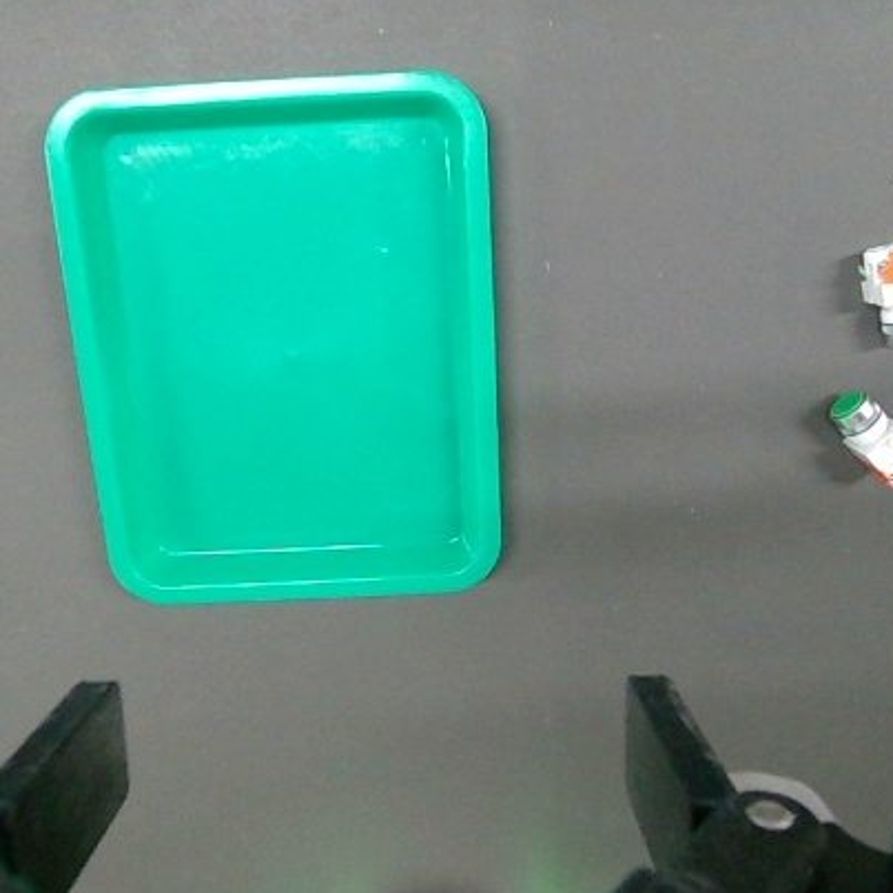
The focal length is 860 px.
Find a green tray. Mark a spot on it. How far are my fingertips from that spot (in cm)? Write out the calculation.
Where the fingertips would meet: at (378, 735), depth ≈ 16.4 cm
Green tray: at (280, 267), depth ≈ 55.2 cm
Ahead = object depth - fingertip depth = 55.2 - 16.4 = 38.8 cm
Right of the fingertips ≈ -8.7 cm
Down from the fingertips ≈ -15.4 cm
Straight-line distance = √(ahead² + right² + down²) = √(38.8² + (-8.7)² + (-15.4)²) = 42.6 cm
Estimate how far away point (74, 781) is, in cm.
13.1
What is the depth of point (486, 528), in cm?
56.8
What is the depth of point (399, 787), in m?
0.652
